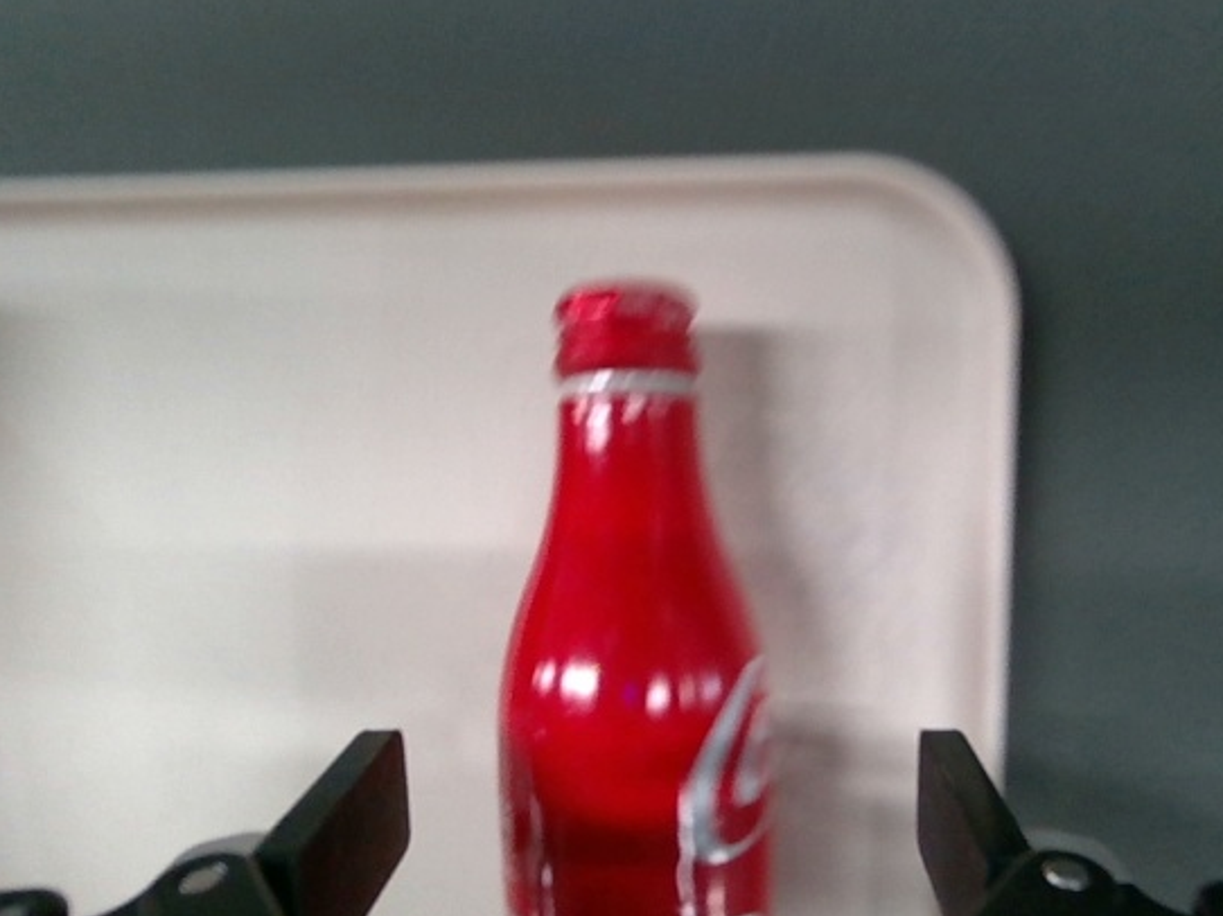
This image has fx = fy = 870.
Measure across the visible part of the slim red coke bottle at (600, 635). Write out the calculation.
Physical size ≈ 5.0 cm
Edge pixels: (513, 635), (752, 635)
Size in the image = 752 − 513 = 239 px
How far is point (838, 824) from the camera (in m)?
0.194
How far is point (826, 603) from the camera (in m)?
0.197
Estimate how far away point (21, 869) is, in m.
0.232
